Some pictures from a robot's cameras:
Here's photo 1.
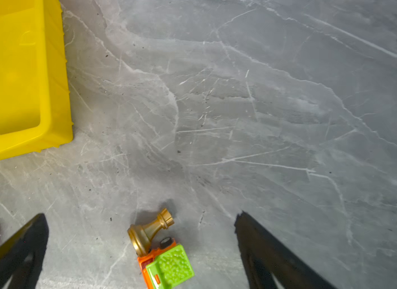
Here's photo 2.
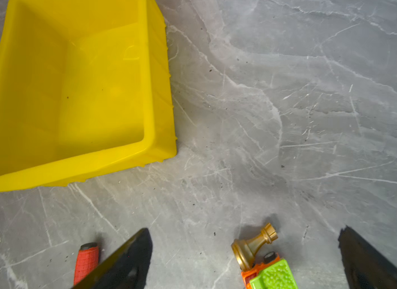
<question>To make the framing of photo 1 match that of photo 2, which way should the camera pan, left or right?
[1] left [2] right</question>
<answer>1</answer>
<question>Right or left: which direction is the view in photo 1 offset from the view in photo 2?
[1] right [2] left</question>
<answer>1</answer>
